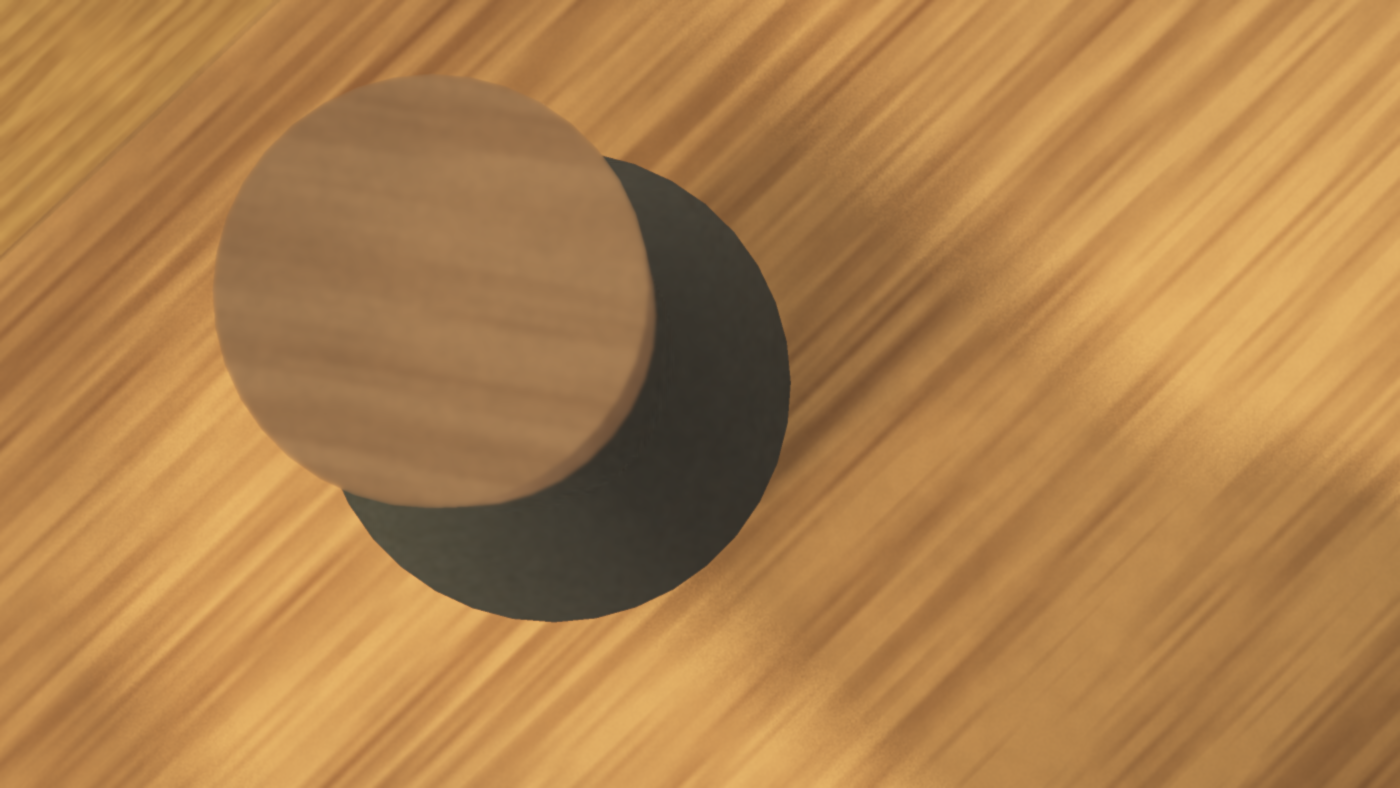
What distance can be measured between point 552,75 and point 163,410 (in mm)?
110

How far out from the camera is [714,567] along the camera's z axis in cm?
33.9

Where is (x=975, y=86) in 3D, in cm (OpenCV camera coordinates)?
(5.9, -6.6, 34.6)

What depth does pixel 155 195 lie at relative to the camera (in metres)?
0.34

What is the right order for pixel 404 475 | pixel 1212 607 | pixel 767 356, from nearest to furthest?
pixel 404 475 → pixel 767 356 → pixel 1212 607

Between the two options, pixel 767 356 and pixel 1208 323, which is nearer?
pixel 767 356

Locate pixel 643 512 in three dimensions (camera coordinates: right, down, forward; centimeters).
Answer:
(-0.6, 1.3, 17.5)

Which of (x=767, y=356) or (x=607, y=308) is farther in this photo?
(x=767, y=356)

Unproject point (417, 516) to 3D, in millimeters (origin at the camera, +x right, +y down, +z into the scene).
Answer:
(-31, 13, 176)

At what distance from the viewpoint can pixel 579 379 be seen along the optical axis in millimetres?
110

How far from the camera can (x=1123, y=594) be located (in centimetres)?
33.9

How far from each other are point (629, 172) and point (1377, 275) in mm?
211

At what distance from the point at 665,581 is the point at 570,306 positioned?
92mm

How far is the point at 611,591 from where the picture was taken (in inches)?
7.59

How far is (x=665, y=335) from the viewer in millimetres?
150

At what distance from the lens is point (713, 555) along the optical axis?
20.1 centimetres

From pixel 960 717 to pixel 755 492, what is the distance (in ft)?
0.51

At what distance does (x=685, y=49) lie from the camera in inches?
13.63

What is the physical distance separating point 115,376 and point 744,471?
0.651 ft

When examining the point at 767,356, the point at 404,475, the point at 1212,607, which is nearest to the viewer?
the point at 404,475

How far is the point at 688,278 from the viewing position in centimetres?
17.5

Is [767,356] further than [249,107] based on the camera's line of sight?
No

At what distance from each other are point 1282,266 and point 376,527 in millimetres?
225
